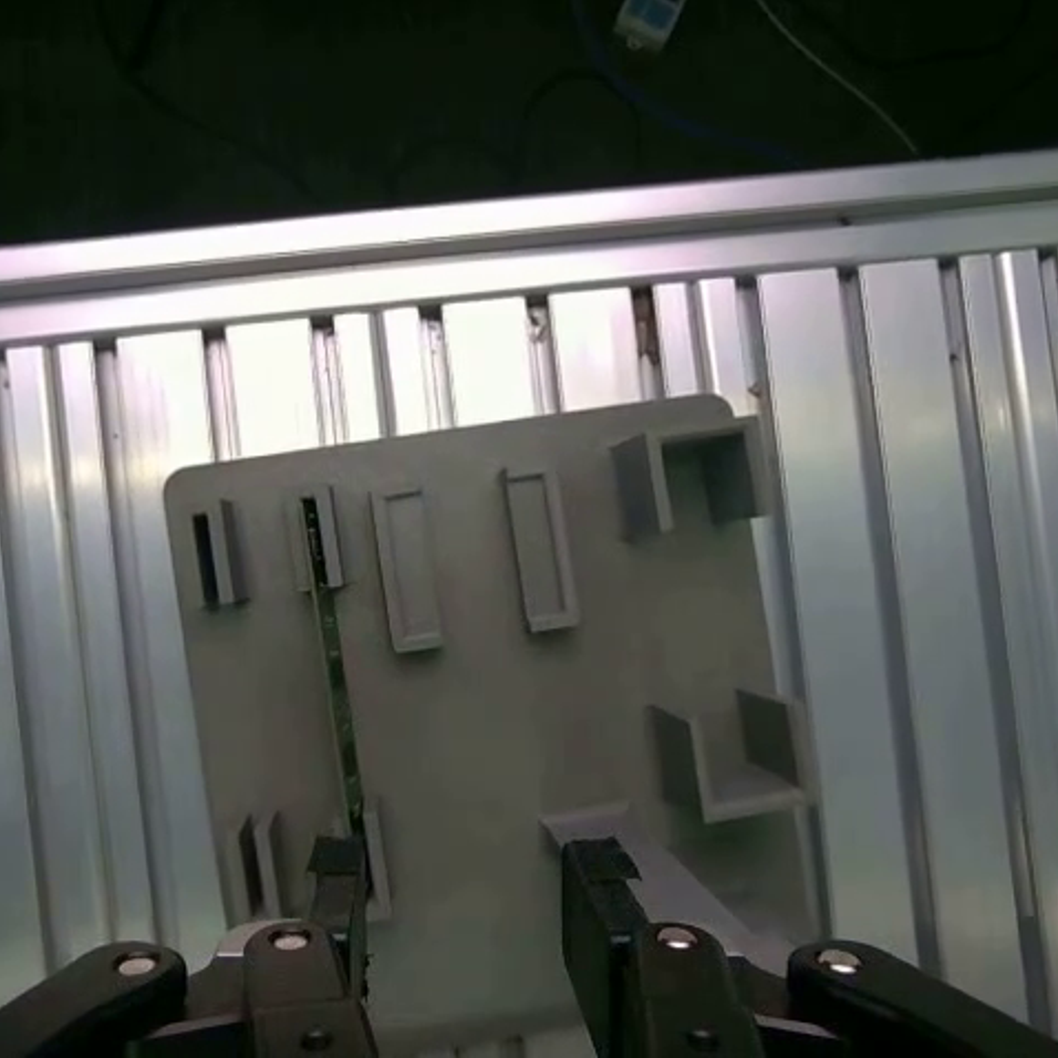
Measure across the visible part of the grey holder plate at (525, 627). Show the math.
Real size ≈ 20.4 cm
Edges: (207, 773), (771, 685)
Apparent size = √((771 - 207)² + (773 - 685)²) = 571 px
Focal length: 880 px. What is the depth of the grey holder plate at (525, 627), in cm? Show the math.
Distance = focal length × real size / apparent size = 880 × 20.4 / 571 = 31.4 cm
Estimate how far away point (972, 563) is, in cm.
32.9
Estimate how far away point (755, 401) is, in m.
0.33
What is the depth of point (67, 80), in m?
1.15
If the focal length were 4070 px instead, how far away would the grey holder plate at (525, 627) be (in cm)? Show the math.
Distance = focal length × real size / apparent size = 4070 × 20.4 / 571 = 145.4 cm
